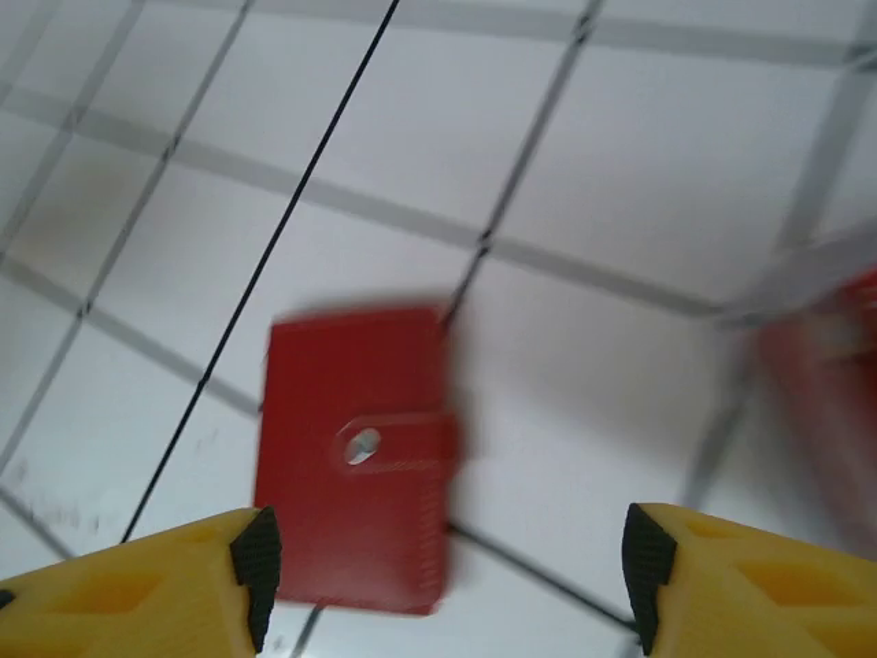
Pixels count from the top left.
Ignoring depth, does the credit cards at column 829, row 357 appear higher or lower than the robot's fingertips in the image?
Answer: higher
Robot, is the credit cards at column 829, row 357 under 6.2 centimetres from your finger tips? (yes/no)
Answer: no
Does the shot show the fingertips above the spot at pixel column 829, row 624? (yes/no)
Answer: yes
